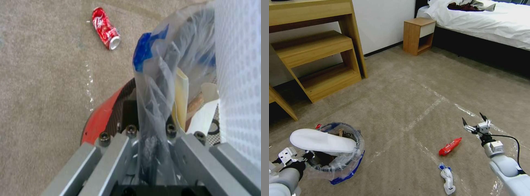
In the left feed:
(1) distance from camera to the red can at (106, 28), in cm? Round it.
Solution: 52 cm or so.
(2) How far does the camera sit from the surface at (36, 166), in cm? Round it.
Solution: The camera is 35 cm from the surface at (36, 166).
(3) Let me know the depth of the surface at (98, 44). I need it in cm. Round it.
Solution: I'd say 53 cm.
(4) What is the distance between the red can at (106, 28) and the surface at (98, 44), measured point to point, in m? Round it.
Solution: Just about 0.06 m.
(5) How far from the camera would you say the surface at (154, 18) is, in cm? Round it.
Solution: Estimated at 71 cm.
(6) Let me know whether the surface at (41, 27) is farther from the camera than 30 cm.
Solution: yep
